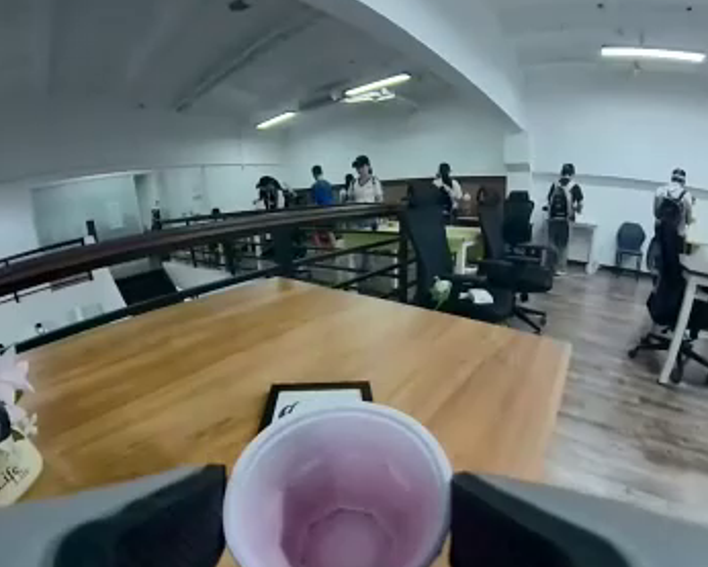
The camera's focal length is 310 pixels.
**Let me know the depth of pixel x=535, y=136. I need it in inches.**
Around 179.1 inches.

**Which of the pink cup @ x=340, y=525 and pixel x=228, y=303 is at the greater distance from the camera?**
My answer is pixel x=228, y=303.

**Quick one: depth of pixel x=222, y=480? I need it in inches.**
It's roughly 2.9 inches from the lens.

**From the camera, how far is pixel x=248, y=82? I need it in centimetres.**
Close to 496.7 centimetres.

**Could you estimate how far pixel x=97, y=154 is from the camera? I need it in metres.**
Its depth is about 4.182 metres.

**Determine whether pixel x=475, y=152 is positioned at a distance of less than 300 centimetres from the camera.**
No

